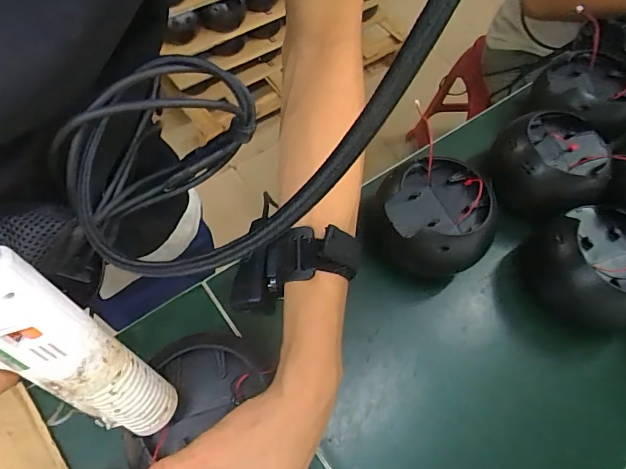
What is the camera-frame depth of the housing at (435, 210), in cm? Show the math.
Opposite edges: (373, 215), (497, 215)
Actual span across the view ≈ 13.9 cm
Span in the image = 497 - 373 = 124 px
Focal length ≈ 440 px
Depth = focal length * actual span / span in the image = 440 * 13.9 / 124 = 49.3 cm
